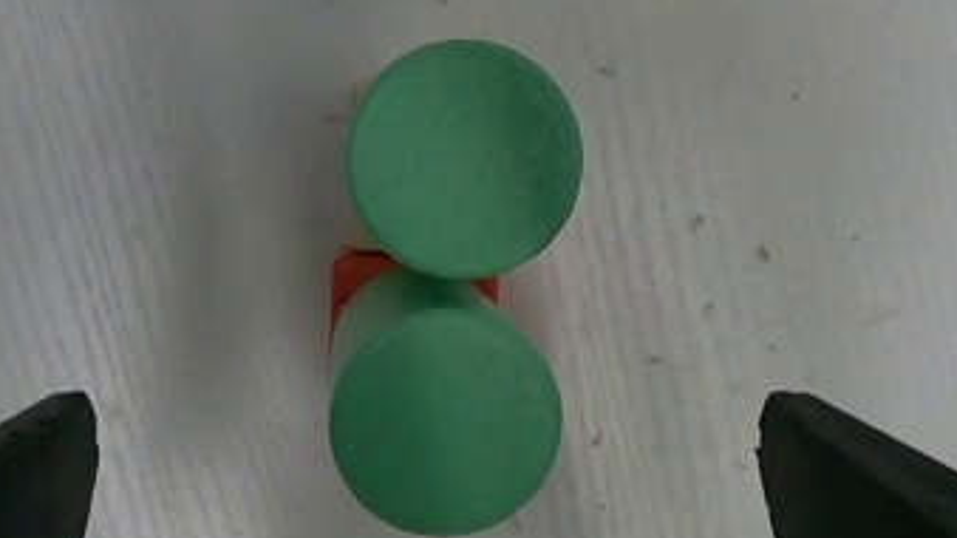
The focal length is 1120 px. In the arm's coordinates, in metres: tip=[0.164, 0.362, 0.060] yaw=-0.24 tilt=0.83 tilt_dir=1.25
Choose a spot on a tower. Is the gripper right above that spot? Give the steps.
Tower: at (454, 270)
Spot straight below the gripper: (436, 392)
Offset right in the picture ≈ 0.001 m
Offset up in the picture ≈ 0.018 m
Picture right, in the arm's axes = (cos(yaw), sin(yaw)) = (cos(-0.24), sin(-0.24)) = (0.971, -0.238)
Picture up, in the arm's axes = (-sin(yaw), cos(yaw)) = (0.238, 0.971)
Move = offset right · picture right + offset up · picture up = 0.001 · (0.971, -0.238) + 0.018 · (0.238, 0.971) = (0.005, 0.017) m
Goal = tip + move = (0.164, 0.362) + (0.005, 0.017) = (0.169, 0.379) m
Length of the move = √(0.005² + 0.017²) = 0.018 m
Lined up (within 0.02 m)? 0.018 < 0.02, so yes
